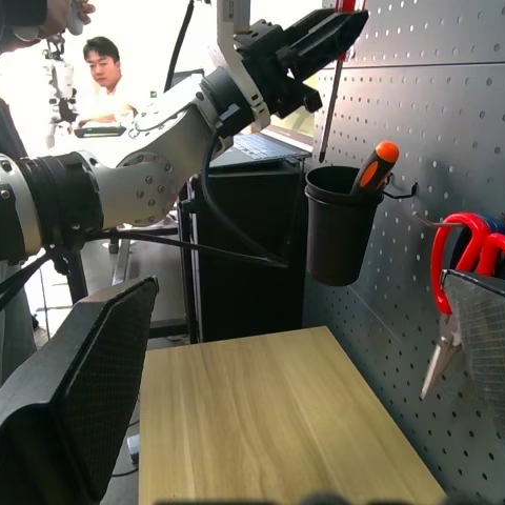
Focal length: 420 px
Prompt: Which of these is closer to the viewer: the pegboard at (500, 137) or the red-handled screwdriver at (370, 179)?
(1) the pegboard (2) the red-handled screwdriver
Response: (1) the pegboard

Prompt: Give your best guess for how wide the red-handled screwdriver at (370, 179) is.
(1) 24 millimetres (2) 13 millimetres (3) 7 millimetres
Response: (1) 24 millimetres

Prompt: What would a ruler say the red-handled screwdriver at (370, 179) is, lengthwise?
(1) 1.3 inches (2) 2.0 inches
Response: (2) 2.0 inches

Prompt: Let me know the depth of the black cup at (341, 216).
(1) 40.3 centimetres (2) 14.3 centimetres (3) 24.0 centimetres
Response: (1) 40.3 centimetres

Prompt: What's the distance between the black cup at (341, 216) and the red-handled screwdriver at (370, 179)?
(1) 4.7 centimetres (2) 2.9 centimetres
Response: (1) 4.7 centimetres

